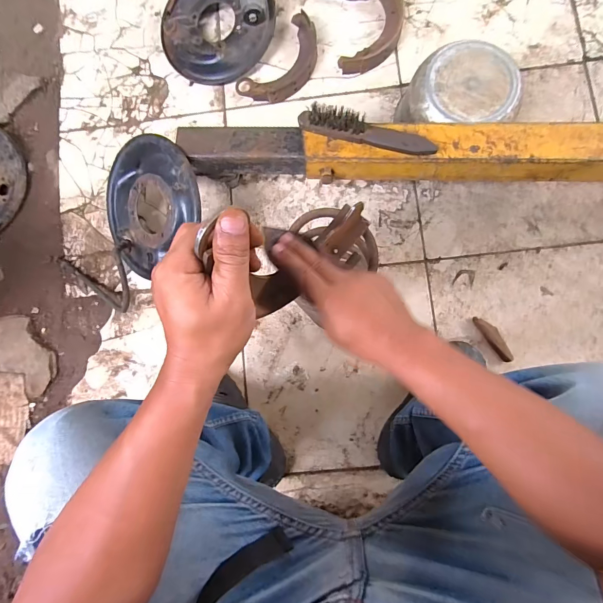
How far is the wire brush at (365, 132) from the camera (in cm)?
57.6
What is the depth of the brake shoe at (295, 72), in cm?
78.3
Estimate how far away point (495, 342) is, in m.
0.69
